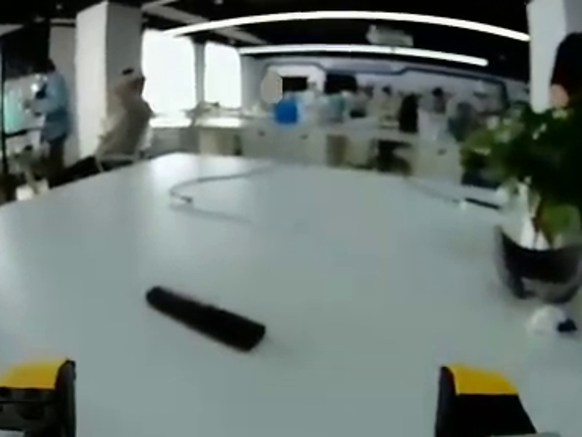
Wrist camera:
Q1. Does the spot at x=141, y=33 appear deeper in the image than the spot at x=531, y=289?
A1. yes

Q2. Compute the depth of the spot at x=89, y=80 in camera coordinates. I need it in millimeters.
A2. 3008 mm

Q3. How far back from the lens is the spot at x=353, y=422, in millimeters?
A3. 222 mm

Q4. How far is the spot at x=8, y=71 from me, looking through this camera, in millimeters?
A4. 1189 mm

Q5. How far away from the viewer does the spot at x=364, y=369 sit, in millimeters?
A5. 281 mm

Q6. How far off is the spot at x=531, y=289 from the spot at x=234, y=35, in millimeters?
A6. 5290 mm

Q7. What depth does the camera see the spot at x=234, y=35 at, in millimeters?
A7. 4572 mm

